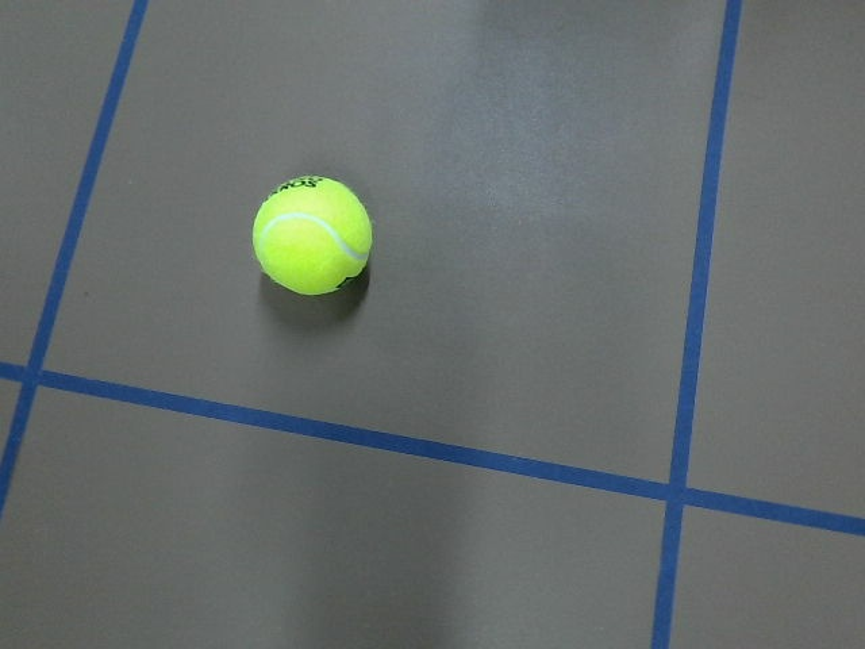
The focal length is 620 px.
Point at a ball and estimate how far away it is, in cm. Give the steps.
Pixel: (311, 229)
Opposite edges: (253, 235), (372, 235)
Size in pixels = 372 − 253 = 119 px
Actual size ≈ 6.7 cm
Depth = focal length × actual size / size in pixels = 620 × 6.7 / 119 = 34.9 cm
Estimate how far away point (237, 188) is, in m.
0.410
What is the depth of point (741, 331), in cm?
38.1
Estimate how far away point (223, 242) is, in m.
0.405
